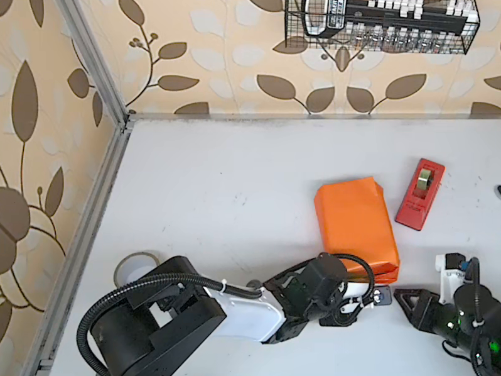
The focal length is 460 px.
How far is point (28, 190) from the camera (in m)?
0.882
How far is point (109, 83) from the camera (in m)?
1.174
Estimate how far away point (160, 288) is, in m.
0.500
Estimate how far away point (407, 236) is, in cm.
101.6
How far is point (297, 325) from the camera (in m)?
0.684
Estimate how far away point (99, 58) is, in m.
1.116
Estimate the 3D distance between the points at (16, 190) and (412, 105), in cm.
92.2
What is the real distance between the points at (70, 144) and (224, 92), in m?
0.383
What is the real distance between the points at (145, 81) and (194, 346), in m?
0.870
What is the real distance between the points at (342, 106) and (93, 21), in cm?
63.3
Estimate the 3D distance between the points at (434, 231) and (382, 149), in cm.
27.4
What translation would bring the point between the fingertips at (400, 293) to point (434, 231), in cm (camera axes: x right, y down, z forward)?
9.6, -10.1, 12.0
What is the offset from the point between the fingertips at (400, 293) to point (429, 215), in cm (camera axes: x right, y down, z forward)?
9.2, -13.4, 14.9
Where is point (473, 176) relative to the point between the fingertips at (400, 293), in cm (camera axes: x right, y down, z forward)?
21.4, -22.0, 21.0
